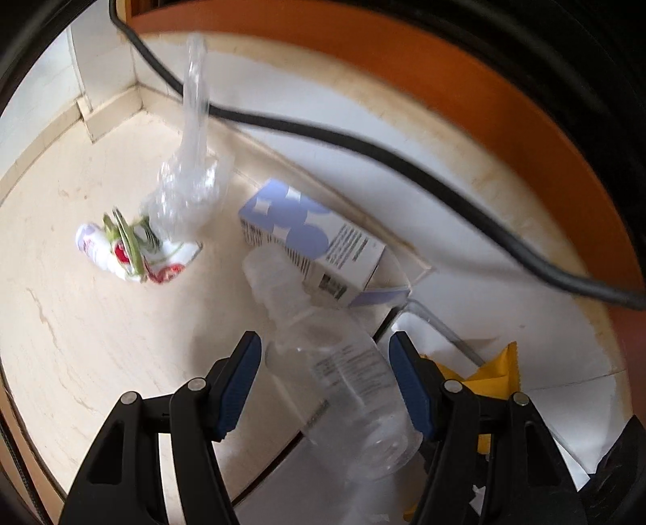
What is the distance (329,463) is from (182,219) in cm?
17.7

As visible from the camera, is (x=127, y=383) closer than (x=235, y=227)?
Yes

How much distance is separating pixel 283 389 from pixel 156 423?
2.95 inches

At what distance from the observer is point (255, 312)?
135 mm

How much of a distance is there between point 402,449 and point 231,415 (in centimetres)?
7.4

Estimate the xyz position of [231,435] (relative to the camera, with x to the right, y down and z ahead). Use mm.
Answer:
(-48, 86, 107)

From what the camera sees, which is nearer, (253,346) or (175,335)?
(253,346)

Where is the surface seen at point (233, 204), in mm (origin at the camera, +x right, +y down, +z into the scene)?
(-61, -48, 161)

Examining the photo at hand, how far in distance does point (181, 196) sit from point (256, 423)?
0.15 m

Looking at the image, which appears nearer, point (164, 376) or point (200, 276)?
point (164, 376)

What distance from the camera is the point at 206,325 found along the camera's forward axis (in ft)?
0.42

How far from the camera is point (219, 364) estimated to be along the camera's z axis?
0.275 ft

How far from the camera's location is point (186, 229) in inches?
5.76

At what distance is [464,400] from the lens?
2.40 inches

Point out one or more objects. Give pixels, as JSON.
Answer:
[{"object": "black cable", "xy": [363, 145]}, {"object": "clear plastic bottle", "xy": [343, 384]}, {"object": "crumpled clear plastic bag", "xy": [190, 190]}, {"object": "pale floor", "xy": [81, 343]}]

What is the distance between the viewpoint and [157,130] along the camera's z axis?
182 mm

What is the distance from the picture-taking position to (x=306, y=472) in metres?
0.10

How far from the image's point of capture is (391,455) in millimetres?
89
